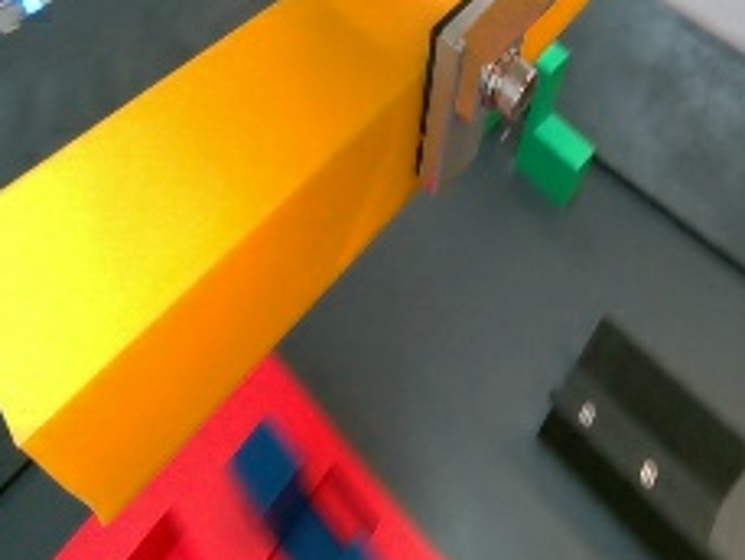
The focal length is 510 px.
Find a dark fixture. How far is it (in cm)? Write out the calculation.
Position in the image: (645, 457)
Endpoints: (606, 500), (700, 405)
Apparent size = sqrt((700 - 606)^2 + (500 - 405)^2) = 134 px
Physical size ≈ 9.1 cm
Distance from the camera = focal length * physical size / apparent size = 510 * 9.1 / 134 = 34.6 cm
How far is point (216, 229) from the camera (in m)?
0.104
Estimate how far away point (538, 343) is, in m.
0.434
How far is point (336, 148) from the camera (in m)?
0.118
